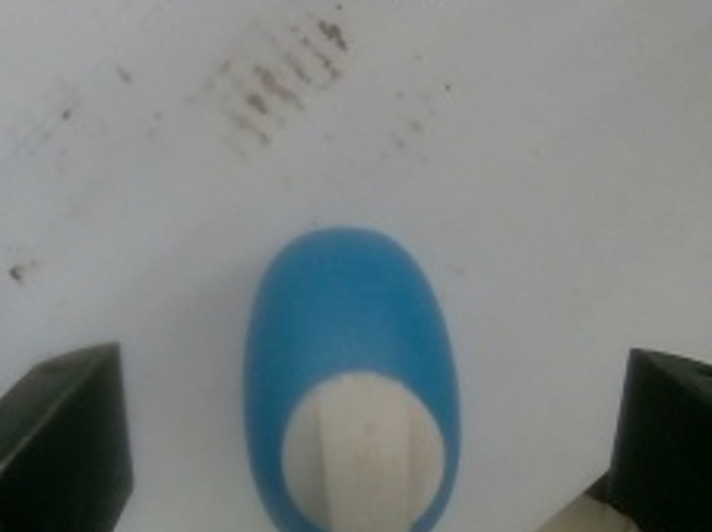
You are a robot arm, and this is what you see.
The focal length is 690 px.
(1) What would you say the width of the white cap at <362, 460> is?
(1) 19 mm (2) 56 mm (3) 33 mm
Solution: 3
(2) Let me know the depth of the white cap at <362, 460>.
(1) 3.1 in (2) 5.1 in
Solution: 2
